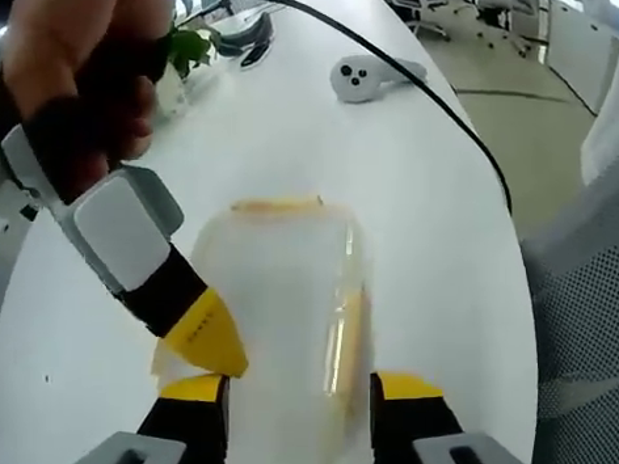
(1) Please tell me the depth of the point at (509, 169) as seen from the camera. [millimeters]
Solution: approximately 1097 mm
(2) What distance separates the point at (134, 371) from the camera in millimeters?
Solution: approximately 216 mm
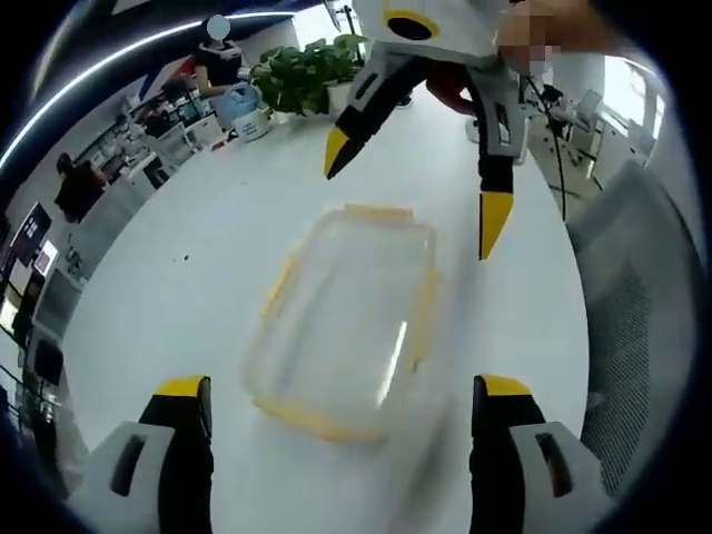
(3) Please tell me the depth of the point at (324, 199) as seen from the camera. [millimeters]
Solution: approximately 349 mm
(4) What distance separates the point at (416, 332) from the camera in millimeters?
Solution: approximately 206 mm
